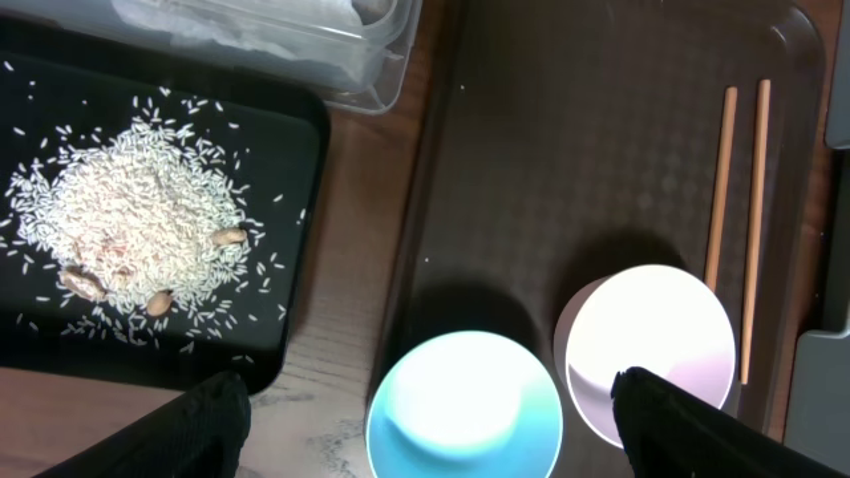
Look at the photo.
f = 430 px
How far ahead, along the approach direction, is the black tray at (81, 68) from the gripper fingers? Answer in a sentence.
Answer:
Measured along the approach axis, the fingertips are short of the black tray at (81, 68) by 21.9 cm.
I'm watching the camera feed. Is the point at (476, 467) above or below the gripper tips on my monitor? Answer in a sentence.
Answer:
The point at (476, 467) appears below the gripper tips in the picture.
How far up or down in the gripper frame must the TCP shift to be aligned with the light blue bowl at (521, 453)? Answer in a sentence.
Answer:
According to the wrist camera, the light blue bowl at (521, 453) sits relative to the claw's center line at 17.6 cm down.
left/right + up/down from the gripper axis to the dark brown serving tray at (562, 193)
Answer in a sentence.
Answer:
To center the dark brown serving tray at (562, 193) on the tool axis, the gripper moves 9.9 cm right and 3.7 cm down.
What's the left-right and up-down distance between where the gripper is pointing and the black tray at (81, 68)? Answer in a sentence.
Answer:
Getting the TCP in line with the black tray at (81, 68) takes 21.9 cm left and 5.1 cm up.
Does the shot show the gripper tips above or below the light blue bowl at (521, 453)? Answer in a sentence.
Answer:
The gripper tips appear above the light blue bowl at (521, 453) in the shot.
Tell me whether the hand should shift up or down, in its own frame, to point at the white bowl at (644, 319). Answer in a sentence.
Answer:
To aim directly at the white bowl at (644, 319), the end effector must shift, in its own frame, down.
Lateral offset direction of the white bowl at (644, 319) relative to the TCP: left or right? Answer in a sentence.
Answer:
With respect to the fingers, the white bowl at (644, 319) is located on the right.
